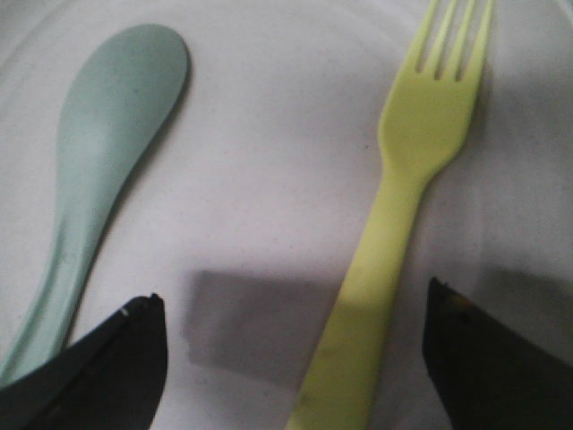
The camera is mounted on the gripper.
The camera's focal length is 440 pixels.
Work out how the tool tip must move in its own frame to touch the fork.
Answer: 4.0 centimetres to the right, 4.9 centimetres up and 3.7 centimetres forward
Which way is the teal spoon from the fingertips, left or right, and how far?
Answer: 5.3 centimetres to the left
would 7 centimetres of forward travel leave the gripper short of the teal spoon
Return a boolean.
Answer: false
